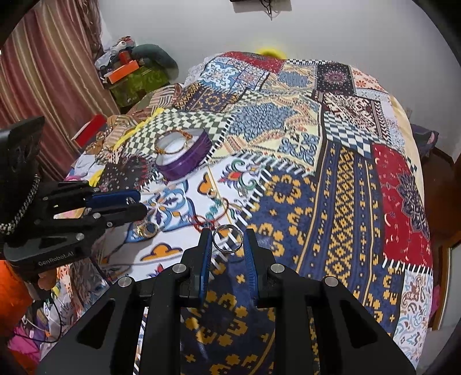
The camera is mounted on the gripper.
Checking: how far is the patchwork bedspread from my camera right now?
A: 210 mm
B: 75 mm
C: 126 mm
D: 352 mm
A

